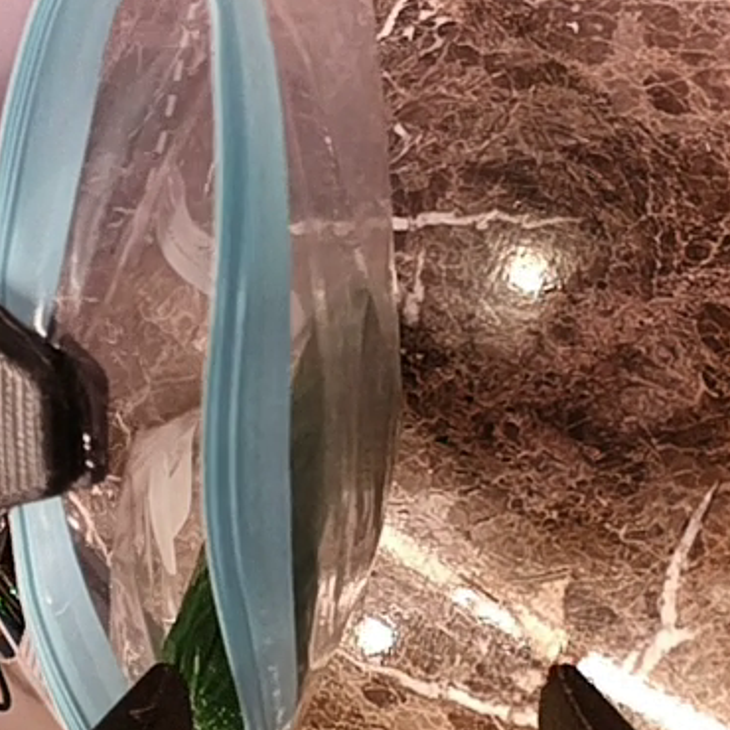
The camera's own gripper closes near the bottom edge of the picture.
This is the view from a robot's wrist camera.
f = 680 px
In the approach direction, what's the distance between the fingertips and the bag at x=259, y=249? Reply in plain English.
In the pointing direction, the distance still to close between the jaws and the bag is 0.9 centimetres.

Is the bag right of the gripper or left of it? Reply in plain English.
Horizontally, the bag is offset from the gripper to the left.

How much should the hand move up or down, in its own frame, to line up with the bag? Reply in plain English.
The TCP, moving up or down in the tool frame to center on the bag, needs to go 6.6 centimetres up.

